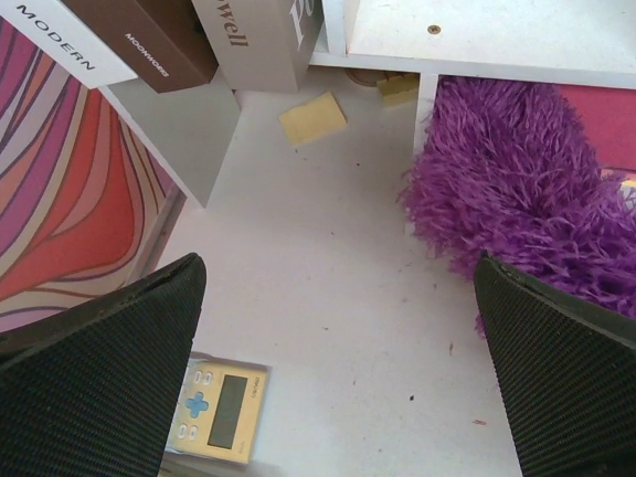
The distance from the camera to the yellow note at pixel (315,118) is 55 centimeters.
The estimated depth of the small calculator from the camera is 39 centimeters.
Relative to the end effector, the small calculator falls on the left.
